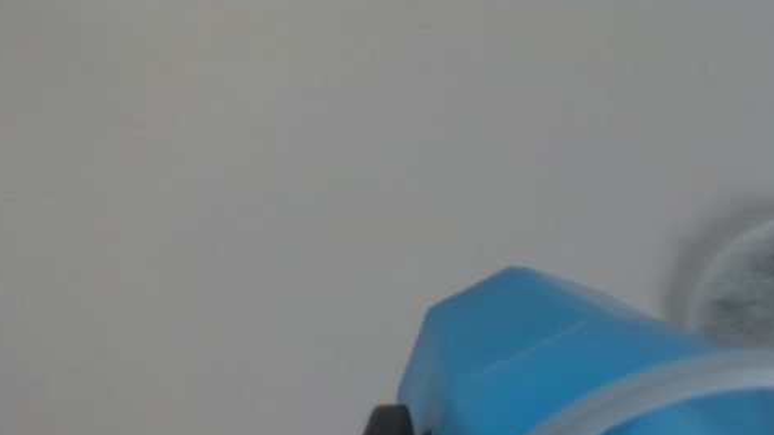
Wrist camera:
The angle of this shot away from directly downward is 1 deg.
